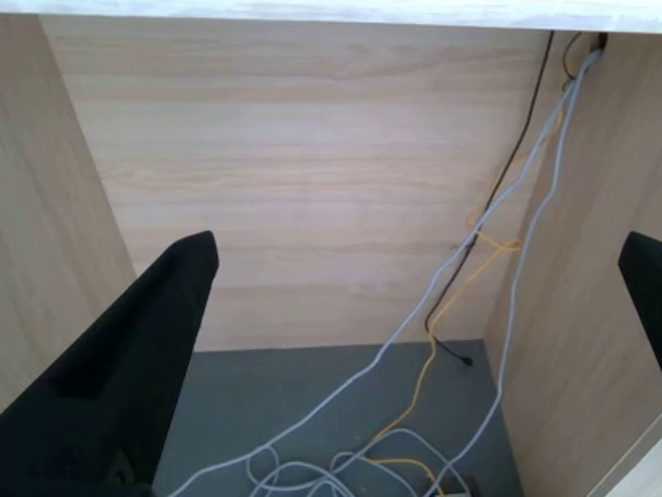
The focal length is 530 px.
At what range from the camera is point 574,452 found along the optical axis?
31.65 inches

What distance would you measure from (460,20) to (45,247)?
671 millimetres

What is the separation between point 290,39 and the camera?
0.765 metres

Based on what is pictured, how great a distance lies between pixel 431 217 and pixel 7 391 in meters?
0.683

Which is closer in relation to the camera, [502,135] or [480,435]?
[502,135]

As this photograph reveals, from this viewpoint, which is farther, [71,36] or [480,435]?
[480,435]

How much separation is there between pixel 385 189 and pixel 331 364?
0.455 metres

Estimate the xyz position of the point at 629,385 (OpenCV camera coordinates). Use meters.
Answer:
(0.386, 0.177, 0.659)

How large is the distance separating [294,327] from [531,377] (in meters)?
0.509

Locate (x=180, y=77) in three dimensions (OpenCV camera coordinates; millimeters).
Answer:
(-208, -239, 801)

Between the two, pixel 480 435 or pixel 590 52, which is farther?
pixel 480 435

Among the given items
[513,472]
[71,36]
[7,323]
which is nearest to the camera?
[7,323]

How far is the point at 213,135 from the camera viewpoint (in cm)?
86.6

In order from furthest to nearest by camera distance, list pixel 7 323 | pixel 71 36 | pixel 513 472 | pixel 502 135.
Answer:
pixel 513 472
pixel 502 135
pixel 71 36
pixel 7 323

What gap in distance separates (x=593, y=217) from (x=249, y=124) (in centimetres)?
52.9

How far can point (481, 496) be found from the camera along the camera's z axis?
3.314 ft

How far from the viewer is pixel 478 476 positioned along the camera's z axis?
103.3 centimetres

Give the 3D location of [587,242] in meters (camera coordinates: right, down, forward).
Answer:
(0.376, -0.008, 0.759)

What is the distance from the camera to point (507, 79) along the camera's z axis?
801 mm

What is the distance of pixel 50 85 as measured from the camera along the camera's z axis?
2.535 feet

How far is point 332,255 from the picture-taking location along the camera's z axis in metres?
1.049

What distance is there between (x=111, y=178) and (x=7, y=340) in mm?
331

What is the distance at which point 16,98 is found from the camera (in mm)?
701
